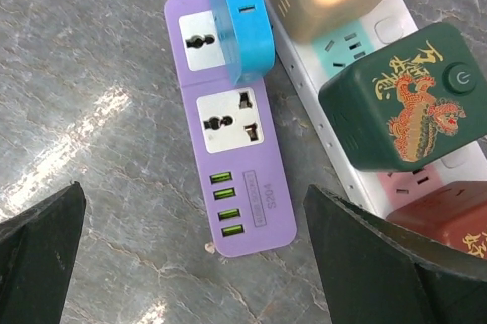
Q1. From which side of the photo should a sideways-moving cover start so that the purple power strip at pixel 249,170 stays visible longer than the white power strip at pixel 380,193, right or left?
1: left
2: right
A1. 2

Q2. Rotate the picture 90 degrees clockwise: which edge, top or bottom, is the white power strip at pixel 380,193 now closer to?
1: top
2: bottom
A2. 2

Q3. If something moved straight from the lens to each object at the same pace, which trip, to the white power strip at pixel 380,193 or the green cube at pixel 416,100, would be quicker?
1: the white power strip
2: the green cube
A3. 2

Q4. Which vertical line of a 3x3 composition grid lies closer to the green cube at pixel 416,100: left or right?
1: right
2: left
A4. 1

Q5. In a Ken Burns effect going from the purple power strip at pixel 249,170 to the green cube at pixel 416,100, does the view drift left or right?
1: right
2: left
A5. 1

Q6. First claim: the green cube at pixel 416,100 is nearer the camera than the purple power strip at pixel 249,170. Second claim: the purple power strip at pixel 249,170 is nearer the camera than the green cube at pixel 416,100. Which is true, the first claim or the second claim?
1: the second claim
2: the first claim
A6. 2

